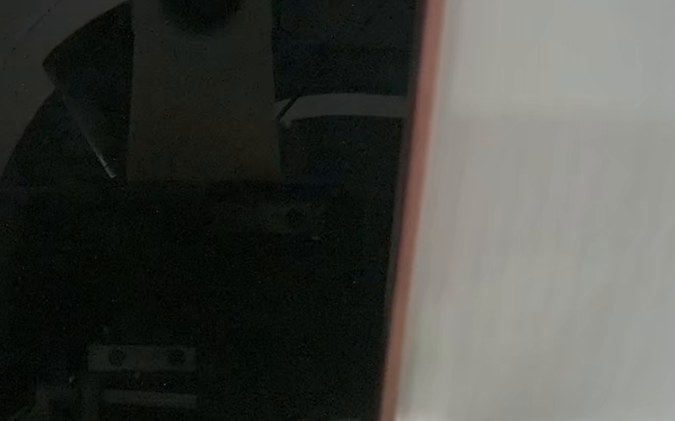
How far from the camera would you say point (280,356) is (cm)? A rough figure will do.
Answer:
~9cm
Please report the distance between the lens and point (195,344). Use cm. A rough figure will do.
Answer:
~9cm
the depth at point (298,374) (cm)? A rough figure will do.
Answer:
~10cm
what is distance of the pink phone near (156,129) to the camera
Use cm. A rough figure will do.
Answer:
~8cm
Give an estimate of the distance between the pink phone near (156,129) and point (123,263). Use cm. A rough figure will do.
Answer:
~2cm
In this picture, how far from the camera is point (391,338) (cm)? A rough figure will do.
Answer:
~10cm
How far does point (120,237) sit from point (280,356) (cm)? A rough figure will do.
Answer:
~3cm
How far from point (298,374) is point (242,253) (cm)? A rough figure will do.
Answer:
~2cm
